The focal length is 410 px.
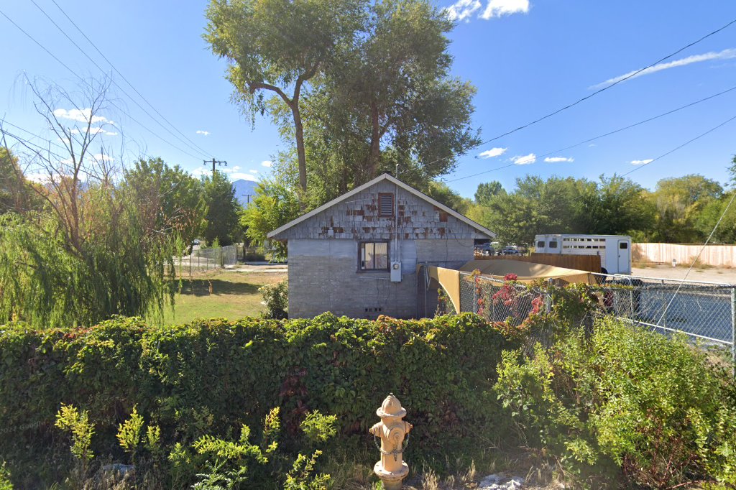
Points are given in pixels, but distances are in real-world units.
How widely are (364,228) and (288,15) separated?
15.5m

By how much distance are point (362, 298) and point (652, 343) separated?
10.4 metres

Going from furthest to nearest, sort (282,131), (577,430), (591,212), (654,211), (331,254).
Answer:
(654,211), (591,212), (282,131), (331,254), (577,430)

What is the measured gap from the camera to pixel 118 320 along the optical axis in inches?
193

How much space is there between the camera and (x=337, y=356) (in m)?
4.45

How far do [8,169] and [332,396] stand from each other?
722cm

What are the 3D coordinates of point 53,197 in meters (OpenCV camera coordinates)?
(-5.49, -0.84, 7.09)

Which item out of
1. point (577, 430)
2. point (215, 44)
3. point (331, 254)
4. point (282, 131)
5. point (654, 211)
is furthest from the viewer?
point (654, 211)

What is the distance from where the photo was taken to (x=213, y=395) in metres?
4.23

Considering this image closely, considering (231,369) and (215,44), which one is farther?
(215,44)

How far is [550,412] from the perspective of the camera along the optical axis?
4.13 metres

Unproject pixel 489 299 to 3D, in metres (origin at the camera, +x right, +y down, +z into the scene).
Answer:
(2.10, 0.94, 7.04)

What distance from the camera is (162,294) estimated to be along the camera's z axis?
7.89 meters

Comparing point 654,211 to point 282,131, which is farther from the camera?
point 654,211

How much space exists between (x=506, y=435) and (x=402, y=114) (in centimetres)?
2449

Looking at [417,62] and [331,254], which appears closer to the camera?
[331,254]

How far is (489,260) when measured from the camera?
12.1 metres

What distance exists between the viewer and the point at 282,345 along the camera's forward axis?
14.5 feet

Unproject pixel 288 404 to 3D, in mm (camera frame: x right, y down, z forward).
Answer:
(-849, 1709, 4340)

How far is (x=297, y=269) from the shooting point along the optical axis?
524 inches

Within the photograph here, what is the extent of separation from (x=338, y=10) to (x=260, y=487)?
25331 millimetres

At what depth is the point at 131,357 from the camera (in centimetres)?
431

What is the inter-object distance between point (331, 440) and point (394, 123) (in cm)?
2487
